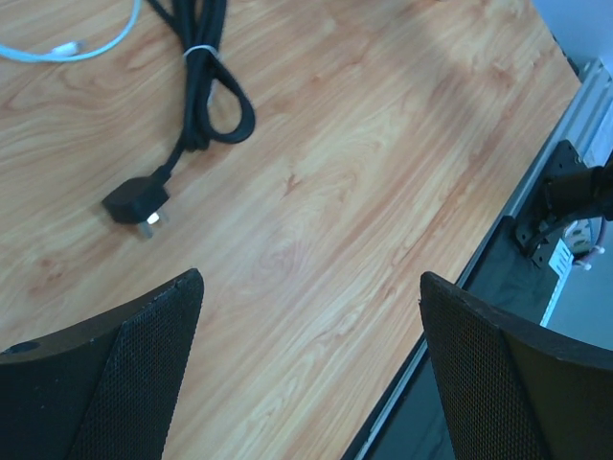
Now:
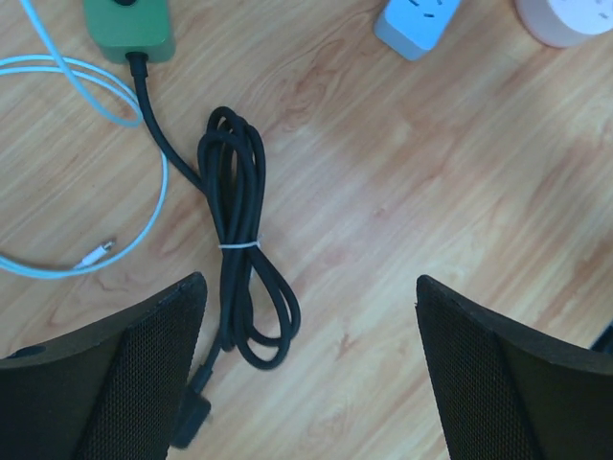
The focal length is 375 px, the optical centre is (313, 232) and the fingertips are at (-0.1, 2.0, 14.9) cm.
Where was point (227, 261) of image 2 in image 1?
[191, 64]
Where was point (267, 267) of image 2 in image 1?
[227, 75]
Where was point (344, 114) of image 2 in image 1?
[285, 1]
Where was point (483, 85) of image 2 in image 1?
[387, 8]
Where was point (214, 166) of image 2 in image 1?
out of view
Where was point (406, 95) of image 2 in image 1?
[331, 1]
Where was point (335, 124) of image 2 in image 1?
[278, 5]
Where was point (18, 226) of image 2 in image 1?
out of view
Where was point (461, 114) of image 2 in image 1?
[372, 24]
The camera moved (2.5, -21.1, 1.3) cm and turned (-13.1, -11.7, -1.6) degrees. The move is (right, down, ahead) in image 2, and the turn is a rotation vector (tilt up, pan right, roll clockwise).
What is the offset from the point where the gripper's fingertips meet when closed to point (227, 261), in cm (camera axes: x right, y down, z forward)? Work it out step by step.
Same point in image 1: (191, 64)
Lens distortion: small
With the camera's turn undone = (191, 64) rotated by (13.1, 11.7, 1.6) degrees = (267, -44)
Parallax in y = -44 − 261 = -305 px
Pixels from centre = -44 − 232 = -276 px
Depth = (focal length × move down − pixels from centre × move ahead) ÷ parallax = (375 × (-21.1) − (-276) × 1.3) ÷ (-305) = (-7912.5 − (-358.8)) ÷ (-305) = -7553.7 ÷ (-305) = 24.8 cm
Right of the camera = (x − centre x) × depth ÷ focal length = (227 − 313) × 24.8 ÷ 375 = -5.7 cm
Down from the camera = (y − centre y) × depth ÷ focal length = (261 − 232) × 24.8 ÷ 375 = 1.9 cm
Offset = (right, down, depth) − fingertips = (-5.7, 1.9, 24.8) − (-0.1, 2.0, 14.9) = (-5.6, -0.1, 9.9) cm
Between the fingers? no
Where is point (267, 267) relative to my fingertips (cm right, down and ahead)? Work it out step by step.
Same point in image 1: (227, 75)
Lens distortion: small
With the camera's turn undone = (227, 75) rotated by (13.1, 11.7, 1.6) degrees = (305, -34)
Parallax in y = -34 − 267 = -301 px
Pixels from centre = -34 − 232 = -266 px
Depth = (focal length × move down − pixels from centre × move ahead) ÷ parallax = (375 × (-21.1) − (-266) × 1.3) ÷ (-301) = (-7912.5 − (-345.8)) ÷ (-301) = -7566.7 ÷ (-301) = 25.1 cm
Right of the camera = (x − centre x) × depth ÷ focal length = (267 − 313) × 25.1 ÷ 375 = -3.1 cm
Down from the camera = (y − centre y) × depth ÷ focal length = (267 − 232) × 25.1 ÷ 375 = 2.3 cm
Offset = (right, down, depth) − fingertips = (-3.1, 2.3, 25.1) − (-0.1, 2.0, 14.9) = (-3.0, 0.3, 10.2) cm
Between the fingers? no
